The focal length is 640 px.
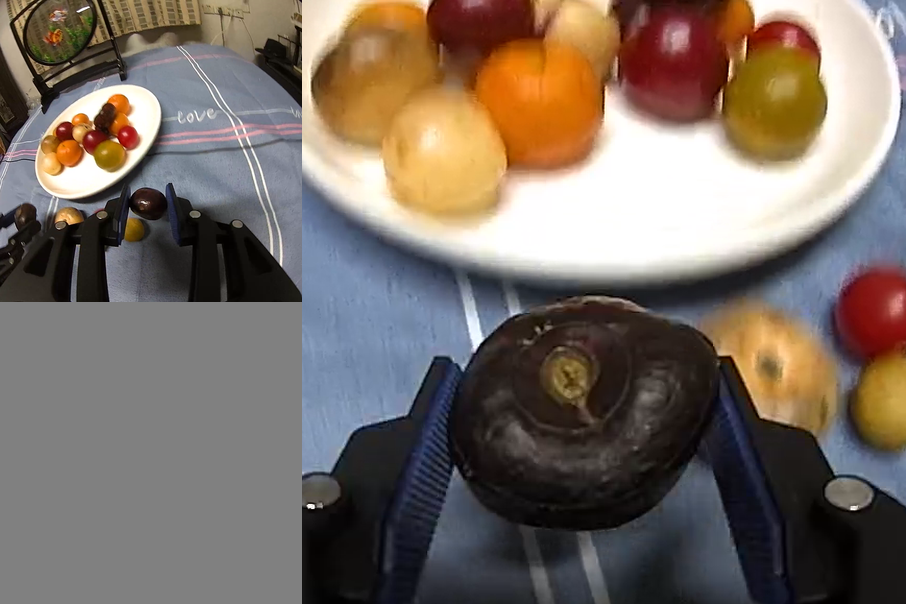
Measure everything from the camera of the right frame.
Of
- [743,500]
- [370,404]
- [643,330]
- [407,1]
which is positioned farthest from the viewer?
[407,1]

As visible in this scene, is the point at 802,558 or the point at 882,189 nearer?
the point at 802,558

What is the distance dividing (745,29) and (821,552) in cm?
22.3

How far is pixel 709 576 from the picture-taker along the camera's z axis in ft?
0.50

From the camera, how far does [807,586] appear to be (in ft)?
0.23

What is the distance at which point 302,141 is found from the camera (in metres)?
0.18

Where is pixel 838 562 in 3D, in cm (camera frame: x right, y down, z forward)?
(2.9, 3.3, 7.2)

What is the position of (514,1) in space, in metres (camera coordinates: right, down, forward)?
(-0.031, -0.104, 0.205)

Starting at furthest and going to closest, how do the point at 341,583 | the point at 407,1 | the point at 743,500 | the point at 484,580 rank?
the point at 407,1 → the point at 484,580 → the point at 743,500 → the point at 341,583

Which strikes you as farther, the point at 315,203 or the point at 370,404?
the point at 315,203

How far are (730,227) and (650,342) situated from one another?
108 mm

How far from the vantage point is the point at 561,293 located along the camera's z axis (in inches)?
7.72

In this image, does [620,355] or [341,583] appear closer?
[341,583]

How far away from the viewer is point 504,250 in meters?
0.16

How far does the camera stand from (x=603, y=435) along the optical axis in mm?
103

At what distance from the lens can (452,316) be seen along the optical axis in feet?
0.62

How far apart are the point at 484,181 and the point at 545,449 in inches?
4.22

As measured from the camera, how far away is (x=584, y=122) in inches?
7.97

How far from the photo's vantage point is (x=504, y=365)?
10.9cm

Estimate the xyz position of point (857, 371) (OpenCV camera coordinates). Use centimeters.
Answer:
(7.8, 2.3, 18.7)

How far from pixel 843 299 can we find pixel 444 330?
11.9 cm

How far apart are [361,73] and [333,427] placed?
109 mm

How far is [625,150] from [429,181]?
78 mm
